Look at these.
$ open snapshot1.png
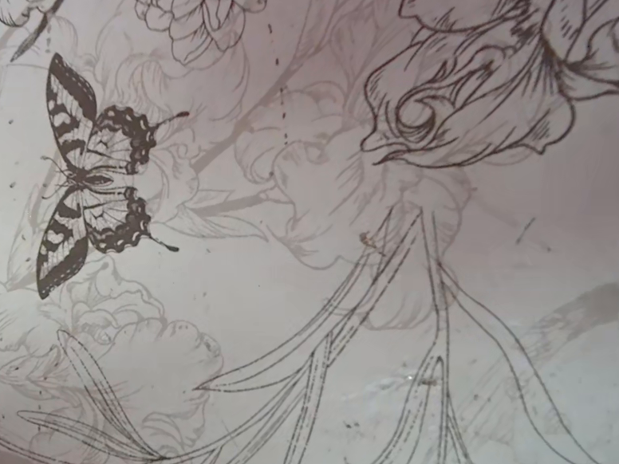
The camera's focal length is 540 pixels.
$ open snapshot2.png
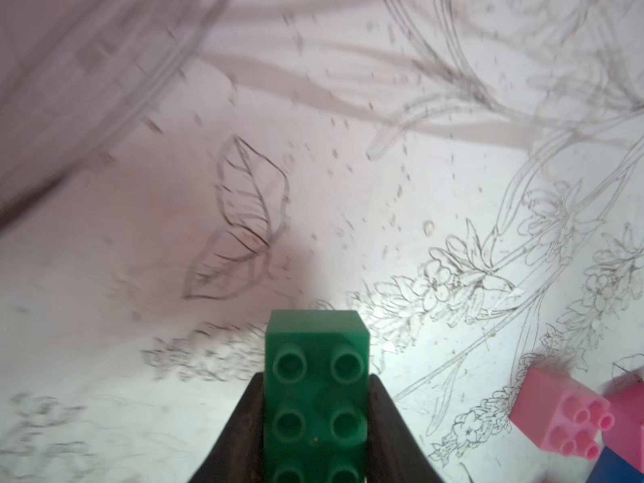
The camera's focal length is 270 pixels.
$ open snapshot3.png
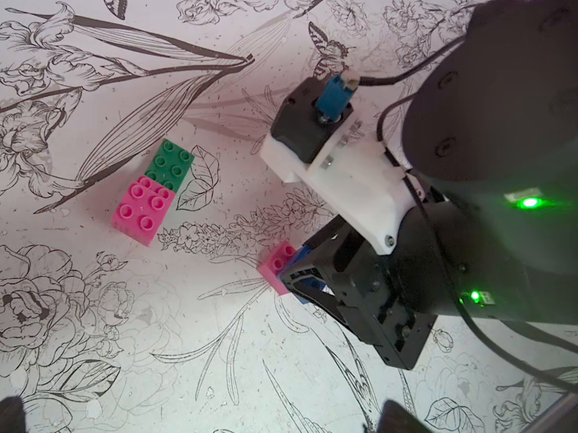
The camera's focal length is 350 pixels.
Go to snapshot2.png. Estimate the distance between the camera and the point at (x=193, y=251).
11.1 cm

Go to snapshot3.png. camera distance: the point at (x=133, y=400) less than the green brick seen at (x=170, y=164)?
Yes

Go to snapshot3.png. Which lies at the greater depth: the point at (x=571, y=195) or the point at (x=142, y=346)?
The point at (x=142, y=346)

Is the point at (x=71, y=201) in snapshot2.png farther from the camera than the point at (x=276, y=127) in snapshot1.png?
No

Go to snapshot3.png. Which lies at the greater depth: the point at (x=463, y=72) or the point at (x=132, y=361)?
The point at (x=132, y=361)

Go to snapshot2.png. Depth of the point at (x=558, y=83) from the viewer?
12.8 cm

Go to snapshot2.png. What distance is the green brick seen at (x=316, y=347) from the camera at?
8.2 cm

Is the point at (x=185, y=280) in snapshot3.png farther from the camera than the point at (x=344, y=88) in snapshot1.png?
Yes

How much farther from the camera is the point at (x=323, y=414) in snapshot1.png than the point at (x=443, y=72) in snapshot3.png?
3.3 cm

